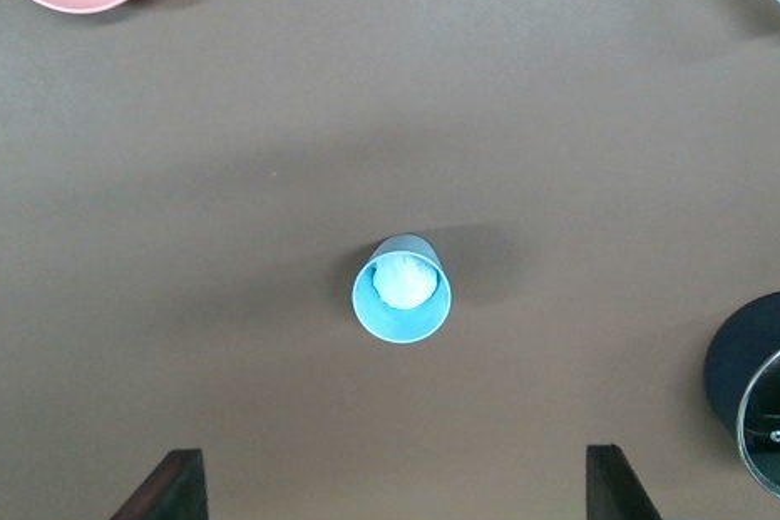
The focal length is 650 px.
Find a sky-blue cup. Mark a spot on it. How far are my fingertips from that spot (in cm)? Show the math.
Where the fingertips would meet: at (398, 455), depth ≈ 16.4 cm
Sky-blue cup: at (390, 325), depth ≈ 54.0 cm
Ahead = object depth - fingertip depth = 54.0 - 16.4 = 37.6 cm
Right of the fingertips ≈ -3.1 cm
Down from the fingertips ≈ 2.8 cm
Total distance = √(ahead² + right² + down²) = √(37.6² + (-3.1)² + 2.8²) = 37.8 cm
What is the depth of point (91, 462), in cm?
63.5
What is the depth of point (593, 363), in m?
0.609
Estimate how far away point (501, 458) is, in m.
0.636
